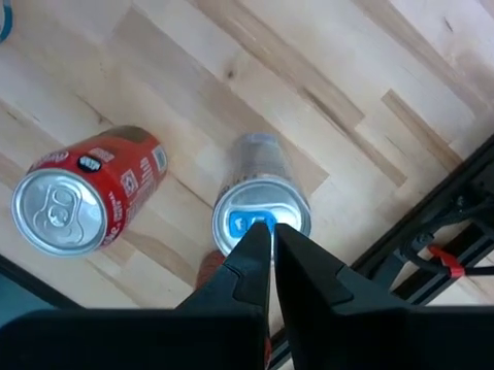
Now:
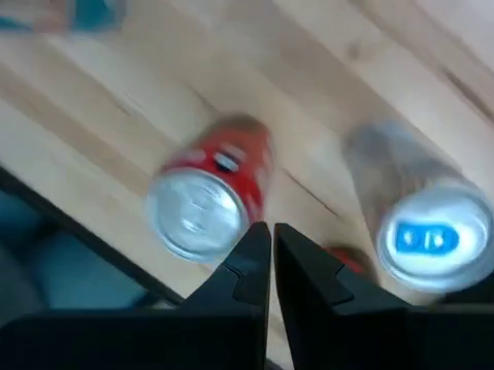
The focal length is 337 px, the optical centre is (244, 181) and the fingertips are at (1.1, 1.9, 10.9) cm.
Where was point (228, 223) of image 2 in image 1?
[93, 218]
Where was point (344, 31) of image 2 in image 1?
[220, 53]
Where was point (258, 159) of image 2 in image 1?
[132, 162]
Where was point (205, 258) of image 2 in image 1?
[70, 252]
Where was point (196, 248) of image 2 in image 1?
[60, 243]
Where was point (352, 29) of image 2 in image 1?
[225, 52]
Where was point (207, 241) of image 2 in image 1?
[72, 236]
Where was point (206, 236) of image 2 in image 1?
[70, 231]
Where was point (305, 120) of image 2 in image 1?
[193, 132]
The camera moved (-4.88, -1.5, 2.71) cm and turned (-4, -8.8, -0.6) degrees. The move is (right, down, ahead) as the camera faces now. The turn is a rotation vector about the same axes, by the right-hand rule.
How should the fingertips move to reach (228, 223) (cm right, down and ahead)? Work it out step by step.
In image 1: (93, 218)
Lens distortion: small
With the camera's turn undone = (93, 218) rotated by (4, 8.8, 0.6) degrees = (152, 192)
Shift in x = 152 - 228 = -76 px
Pixels from centre = 152 - 244 = -92 px
Depth = (focal length * move right - pixels from centre * move ahead) / shift = (337 * (-4.88) - (-92) * 2.71) / (-76) = (-1644.56 - (-249.32)) / (-76) = -1395.24 / (-76) = 18.4 cm
Right of the camera = (x - centre x) * depth / focal length = (228 - 244) * 18.4 / 337 = -0.9 cm
Down from the camera = (y - centre y) * depth / focal length = (223 - 181) * 18.4 / 337 = 2.3 cm
Offset = (right, down, depth) - fingertips = (-0.9, 2.3, 18.4) - (1.1, 1.9, 10.9) = (-2.0, 0.4, 7.5) cm
Is that point where the fingertips would close? no
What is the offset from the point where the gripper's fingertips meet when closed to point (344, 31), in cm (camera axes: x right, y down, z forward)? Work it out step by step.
In image 1: (220, 53)
Lens distortion: small
With the camera's turn undone = (220, 53) rotated by (4, 8.8, 0.6) degrees = (273, 25)
Shift in x = 273 - 344 = -71 px
Pixels from centre = 273 - 244 = 29 px
Depth = (focal length * move right - pixels from centre * move ahead) / shift = (337 * (-4.88) - 29 * 2.71) / (-71) = (-1644.56 - 78.59) / (-71) = -1723.15 / (-71) = 24.3 cm
Right of the camera: about 7.3 cm
Down from the camera: about -10.9 cm
Offset = (right, down, depth) - fingertips = (7.3, -10.9, 24.3) - (1.1, 1.9, 10.9) = (6.2, -12.8, 13.4) cm
Is that point where the fingertips would close? no
